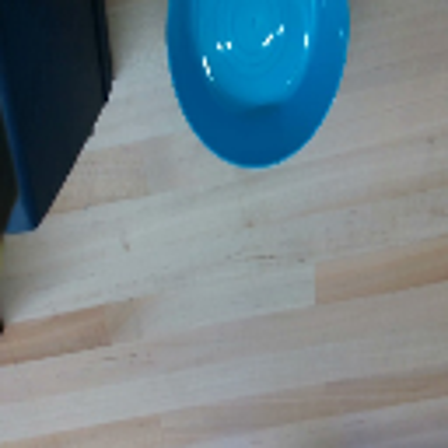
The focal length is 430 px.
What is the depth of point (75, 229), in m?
0.365
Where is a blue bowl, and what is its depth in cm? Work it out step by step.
Pixel: (257, 71)
Edge pixels: (173, 84), (337, 84)
Apparent size = 337 - 173 = 164 px
Real size: about 11.7 cm
Distance = focal length * real size / apparent size = 430 * 11.7 / 164 = 30.7 cm
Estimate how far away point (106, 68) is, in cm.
30.2
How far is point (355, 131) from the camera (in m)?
0.346
